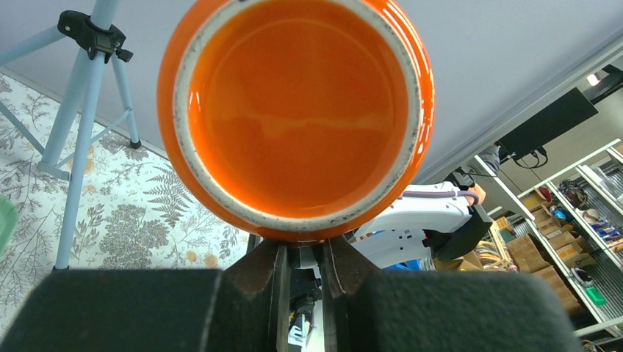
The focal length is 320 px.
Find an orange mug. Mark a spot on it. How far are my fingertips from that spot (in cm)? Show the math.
Where the fingertips would meet: pixel (308, 219), depth ~ 14.9 cm
Orange mug: pixel (297, 88), depth ~ 9.2 cm
Forward = object depth - fingertip depth = 9.2 - 14.9 = -5.7 cm
Right of the fingertips ~ -0.2 cm
Down from the fingertips ~ -4.5 cm
Total distance = sqrt(forward**2 + right**2 + down**2) = sqrt((-5.7)**2 + (-0.2)**2 + (-4.5)**2) = 7.3 cm
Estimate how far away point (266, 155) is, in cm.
9.8
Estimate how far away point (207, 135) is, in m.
0.095
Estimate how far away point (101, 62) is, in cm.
35.0
